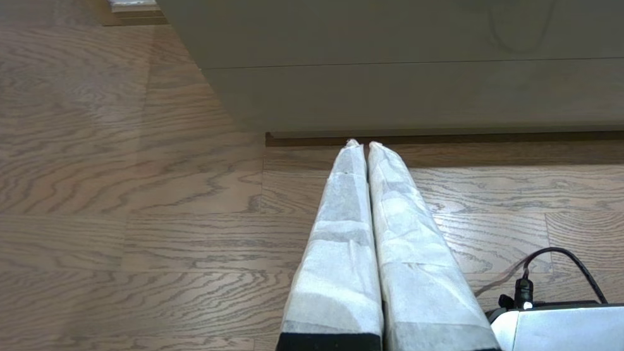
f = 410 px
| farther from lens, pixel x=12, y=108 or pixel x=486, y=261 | pixel x=12, y=108 |
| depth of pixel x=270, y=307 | 86.6 cm |
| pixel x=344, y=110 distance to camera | 78.3 cm |
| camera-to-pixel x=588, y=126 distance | 83.8 cm |
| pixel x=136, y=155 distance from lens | 100.0 cm |
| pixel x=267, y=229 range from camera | 91.6 cm |
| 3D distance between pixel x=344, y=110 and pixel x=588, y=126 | 52.1 cm |
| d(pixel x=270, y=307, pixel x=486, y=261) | 46.5 cm |
